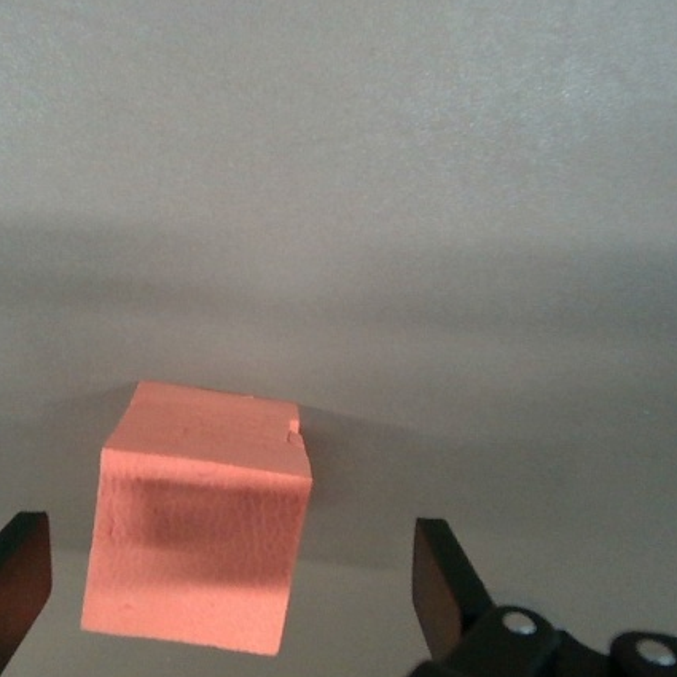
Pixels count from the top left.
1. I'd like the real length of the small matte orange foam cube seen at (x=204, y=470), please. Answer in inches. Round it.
3 in.
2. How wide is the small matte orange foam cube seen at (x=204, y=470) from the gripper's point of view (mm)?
55 mm.
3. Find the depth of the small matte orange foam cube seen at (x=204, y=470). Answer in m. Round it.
0.16 m.
